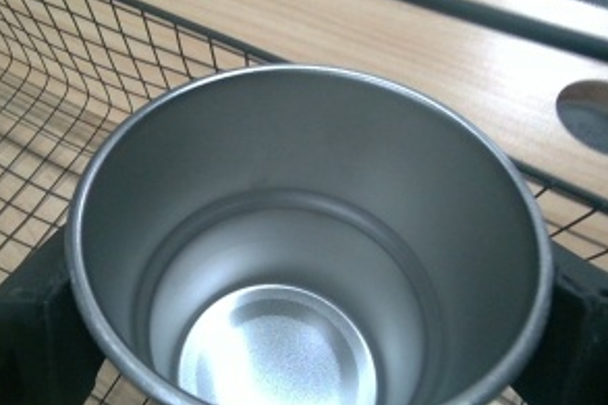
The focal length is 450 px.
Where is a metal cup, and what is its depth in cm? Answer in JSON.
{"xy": [310, 246], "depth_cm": 12.5}
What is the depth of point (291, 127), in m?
0.101
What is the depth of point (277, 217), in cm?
12.1
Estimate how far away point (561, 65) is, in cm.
24.0
